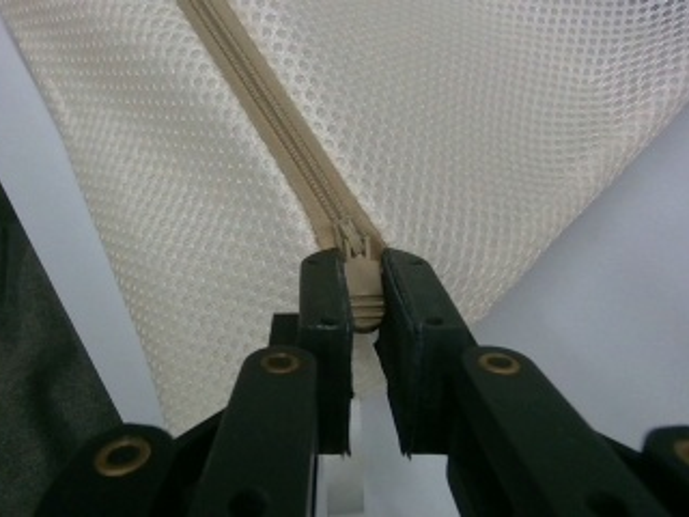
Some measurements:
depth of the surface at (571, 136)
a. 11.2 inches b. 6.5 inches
b.
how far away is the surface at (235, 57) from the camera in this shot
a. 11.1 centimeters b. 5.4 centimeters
a.
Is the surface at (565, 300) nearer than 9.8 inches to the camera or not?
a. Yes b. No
a.
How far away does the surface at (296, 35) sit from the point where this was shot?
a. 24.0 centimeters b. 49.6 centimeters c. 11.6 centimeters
c.
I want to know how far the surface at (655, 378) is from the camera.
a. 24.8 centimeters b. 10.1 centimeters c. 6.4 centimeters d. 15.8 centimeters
d.
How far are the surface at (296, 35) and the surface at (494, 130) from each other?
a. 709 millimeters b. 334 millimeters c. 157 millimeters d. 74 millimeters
d.
